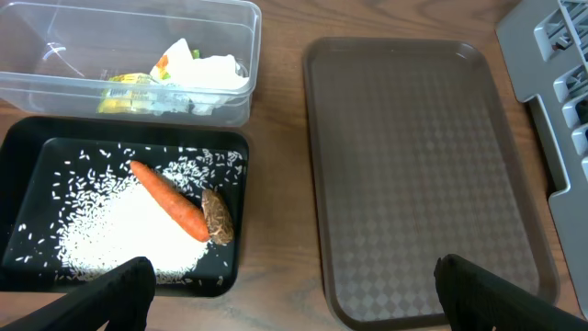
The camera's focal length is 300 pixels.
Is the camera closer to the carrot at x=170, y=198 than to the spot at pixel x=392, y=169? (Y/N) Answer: Y
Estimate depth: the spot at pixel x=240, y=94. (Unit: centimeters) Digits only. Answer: 32.7
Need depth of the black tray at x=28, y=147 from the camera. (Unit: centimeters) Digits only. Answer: 35.7
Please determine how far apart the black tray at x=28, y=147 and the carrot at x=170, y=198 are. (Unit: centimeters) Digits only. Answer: 18.8
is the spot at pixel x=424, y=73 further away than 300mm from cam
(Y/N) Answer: Y
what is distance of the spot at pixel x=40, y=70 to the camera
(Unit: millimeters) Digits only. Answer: 404
